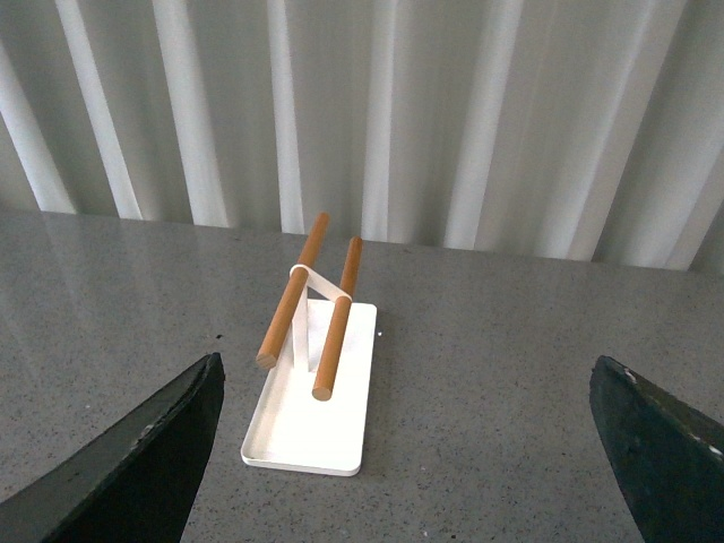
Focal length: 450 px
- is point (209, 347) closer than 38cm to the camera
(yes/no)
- no
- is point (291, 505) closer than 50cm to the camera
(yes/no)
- yes
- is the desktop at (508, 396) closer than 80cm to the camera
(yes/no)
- yes
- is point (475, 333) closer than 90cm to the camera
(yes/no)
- yes
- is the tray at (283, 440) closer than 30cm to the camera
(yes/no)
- no
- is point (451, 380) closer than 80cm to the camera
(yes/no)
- yes
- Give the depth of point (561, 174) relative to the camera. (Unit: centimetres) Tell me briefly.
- The range from the camera to point (561, 174) is 68.3cm.
